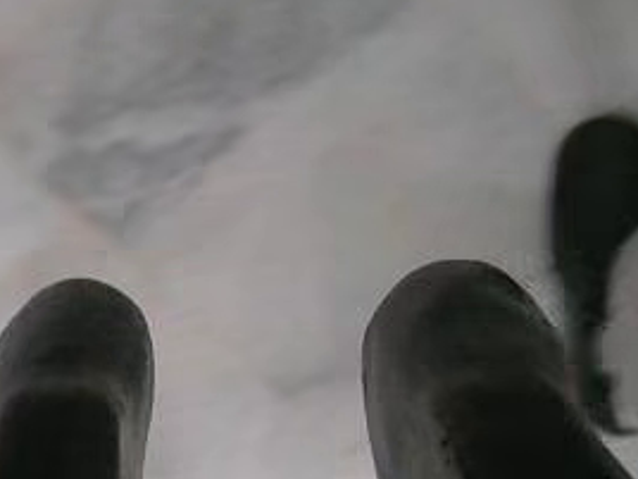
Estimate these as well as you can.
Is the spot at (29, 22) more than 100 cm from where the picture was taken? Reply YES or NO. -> NO
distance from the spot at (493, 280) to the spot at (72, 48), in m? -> 0.522
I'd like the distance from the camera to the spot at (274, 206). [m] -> 0.588
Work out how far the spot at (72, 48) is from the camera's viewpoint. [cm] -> 57.9
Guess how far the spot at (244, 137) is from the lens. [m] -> 0.584
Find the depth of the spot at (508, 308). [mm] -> 94
